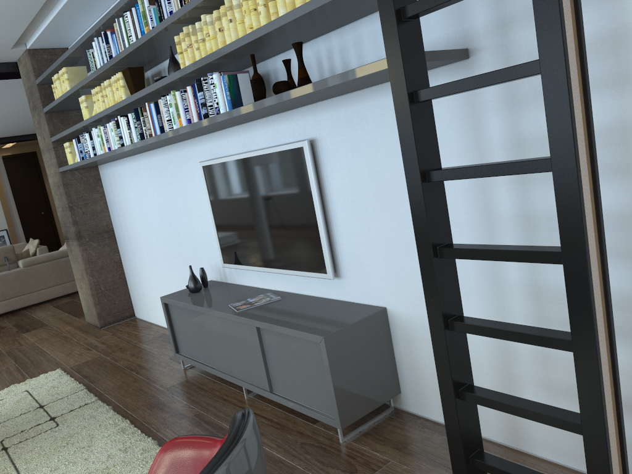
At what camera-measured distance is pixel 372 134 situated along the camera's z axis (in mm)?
2710

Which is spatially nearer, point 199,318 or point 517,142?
point 517,142

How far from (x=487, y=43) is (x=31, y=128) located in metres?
11.7

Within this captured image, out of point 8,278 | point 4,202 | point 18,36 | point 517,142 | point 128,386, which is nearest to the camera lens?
point 517,142

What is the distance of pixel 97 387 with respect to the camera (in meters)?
4.27

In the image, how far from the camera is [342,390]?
2.75 m

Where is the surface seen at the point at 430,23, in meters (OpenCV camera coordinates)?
(0.48, -0.90, 2.30)

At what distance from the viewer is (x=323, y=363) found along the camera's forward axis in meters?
2.80

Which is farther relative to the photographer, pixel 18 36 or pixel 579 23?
pixel 18 36

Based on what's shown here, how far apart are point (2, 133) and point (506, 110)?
39.5ft

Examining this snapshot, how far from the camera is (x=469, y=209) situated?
2379mm

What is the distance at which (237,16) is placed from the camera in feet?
9.13

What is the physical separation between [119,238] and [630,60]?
532 centimetres

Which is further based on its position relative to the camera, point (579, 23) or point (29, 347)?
point (29, 347)

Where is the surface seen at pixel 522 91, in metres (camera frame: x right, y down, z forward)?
(0.78, -0.55, 2.06)

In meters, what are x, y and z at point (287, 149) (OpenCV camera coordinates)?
(-0.16, -0.51, 3.16)

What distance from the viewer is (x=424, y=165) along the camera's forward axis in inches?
73.3

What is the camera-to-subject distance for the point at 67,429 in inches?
140

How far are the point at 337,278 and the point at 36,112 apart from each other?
433 centimetres

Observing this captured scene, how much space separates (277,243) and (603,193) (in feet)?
6.64

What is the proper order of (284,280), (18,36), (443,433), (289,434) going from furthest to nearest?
(18,36)
(284,280)
(289,434)
(443,433)

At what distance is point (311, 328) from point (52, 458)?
177cm

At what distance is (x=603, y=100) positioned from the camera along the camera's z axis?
1.85 metres
